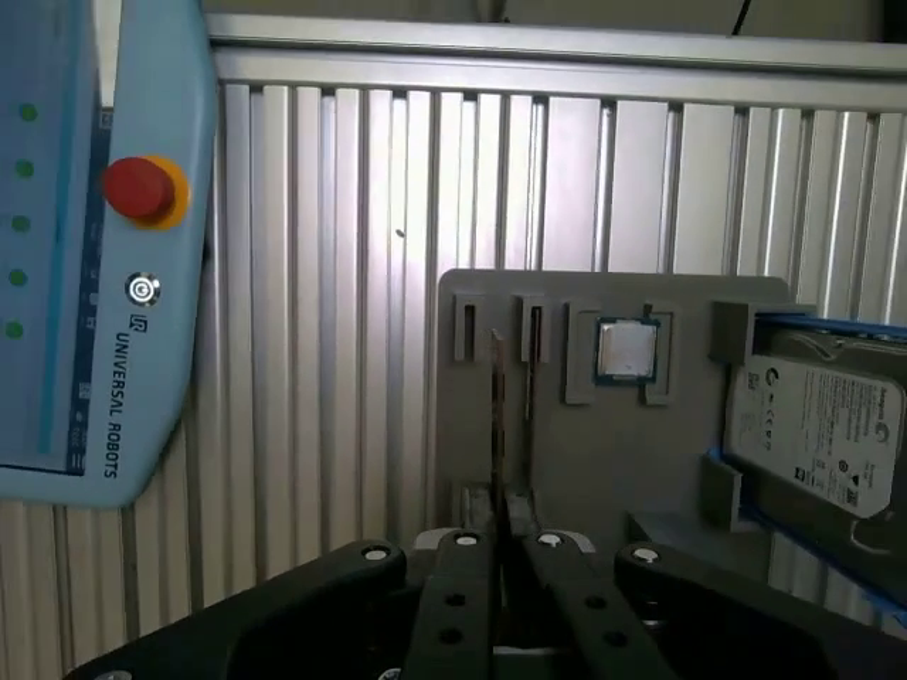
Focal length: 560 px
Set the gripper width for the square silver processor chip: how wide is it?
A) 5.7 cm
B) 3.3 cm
B
